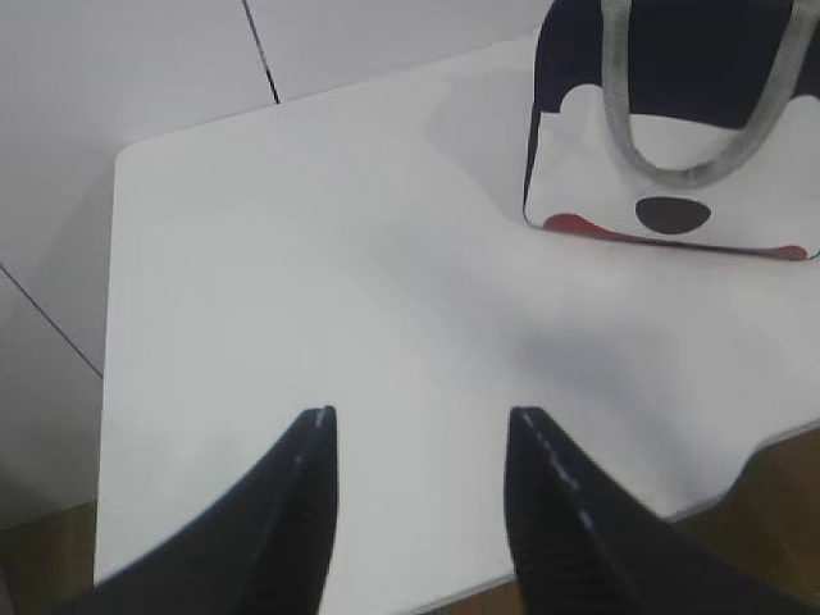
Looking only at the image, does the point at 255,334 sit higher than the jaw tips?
Yes.

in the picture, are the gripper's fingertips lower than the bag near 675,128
Yes.

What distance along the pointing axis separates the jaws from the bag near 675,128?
Approximately 0.357 m.

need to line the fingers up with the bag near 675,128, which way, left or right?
Right.

